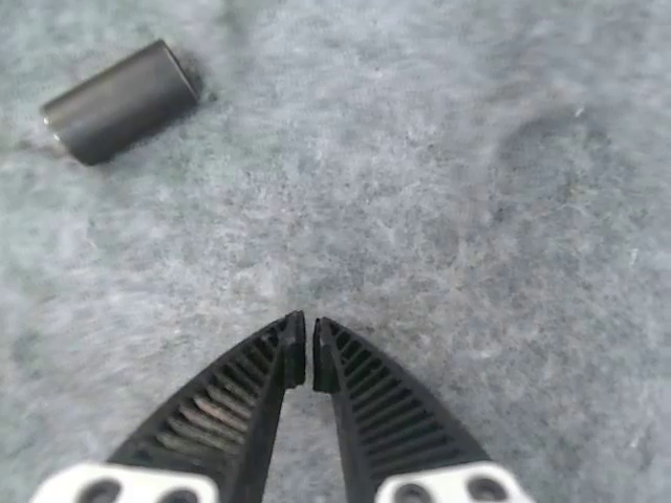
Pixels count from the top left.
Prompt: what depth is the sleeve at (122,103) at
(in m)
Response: approx. 0.118 metres

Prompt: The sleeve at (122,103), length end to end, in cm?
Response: approx. 3.5 centimetres

